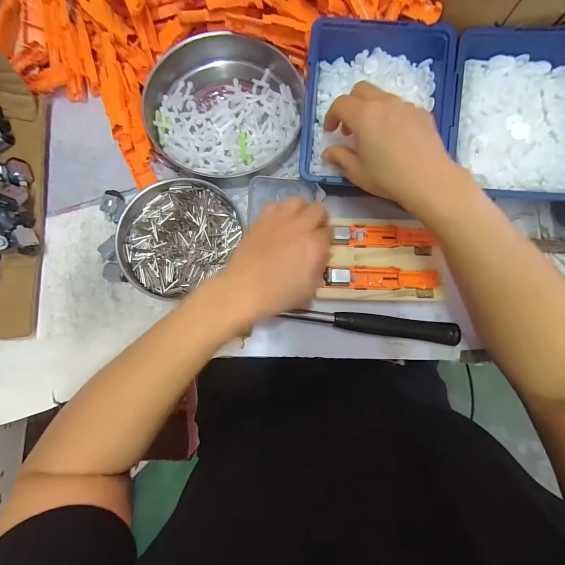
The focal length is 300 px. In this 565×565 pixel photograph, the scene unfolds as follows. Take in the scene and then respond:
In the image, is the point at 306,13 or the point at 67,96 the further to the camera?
the point at 67,96

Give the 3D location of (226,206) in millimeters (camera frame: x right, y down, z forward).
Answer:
(-64, -86, 339)

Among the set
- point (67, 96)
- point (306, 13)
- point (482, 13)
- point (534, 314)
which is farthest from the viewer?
point (67, 96)

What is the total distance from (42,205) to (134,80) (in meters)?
0.18

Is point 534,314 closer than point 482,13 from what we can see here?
Yes

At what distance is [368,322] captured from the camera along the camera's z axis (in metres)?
0.33

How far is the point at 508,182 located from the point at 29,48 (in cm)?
59.3

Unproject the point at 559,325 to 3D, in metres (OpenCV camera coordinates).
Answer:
(0.198, 0.031, 0.214)

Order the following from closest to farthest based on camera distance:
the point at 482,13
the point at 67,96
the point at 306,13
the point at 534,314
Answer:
the point at 534,314 < the point at 482,13 < the point at 306,13 < the point at 67,96

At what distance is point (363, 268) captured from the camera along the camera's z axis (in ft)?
1.05

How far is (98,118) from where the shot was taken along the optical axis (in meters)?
0.38

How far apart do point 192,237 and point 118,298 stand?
107mm

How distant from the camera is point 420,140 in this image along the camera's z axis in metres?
0.23

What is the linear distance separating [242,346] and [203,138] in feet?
0.80

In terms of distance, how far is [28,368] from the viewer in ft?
1.05

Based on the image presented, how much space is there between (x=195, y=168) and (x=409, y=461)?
1.469 feet

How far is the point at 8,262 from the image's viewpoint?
342 millimetres

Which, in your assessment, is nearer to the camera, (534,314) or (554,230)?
(534,314)

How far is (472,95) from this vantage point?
1.027 ft

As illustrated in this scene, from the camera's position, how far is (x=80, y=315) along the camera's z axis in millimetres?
330

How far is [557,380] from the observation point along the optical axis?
23.0 cm

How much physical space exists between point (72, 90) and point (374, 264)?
429mm

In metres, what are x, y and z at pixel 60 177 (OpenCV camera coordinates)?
(-0.266, -0.126, 0.358)
